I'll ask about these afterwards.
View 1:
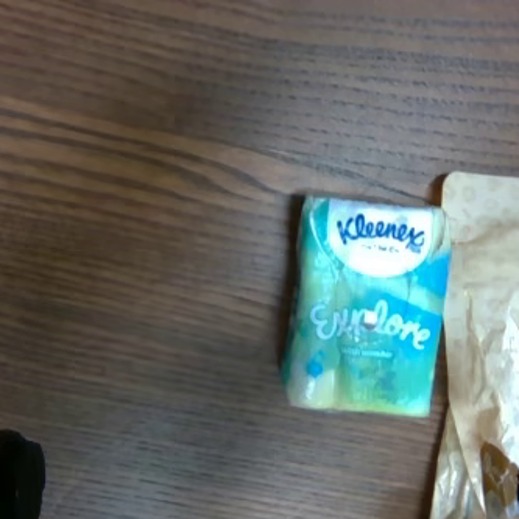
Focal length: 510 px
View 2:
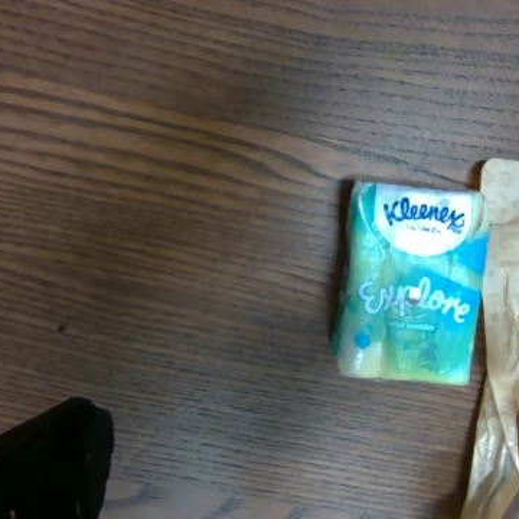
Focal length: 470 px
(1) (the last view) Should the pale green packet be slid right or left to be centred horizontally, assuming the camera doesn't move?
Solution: Left.
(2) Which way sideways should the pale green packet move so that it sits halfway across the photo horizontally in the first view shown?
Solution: Left.
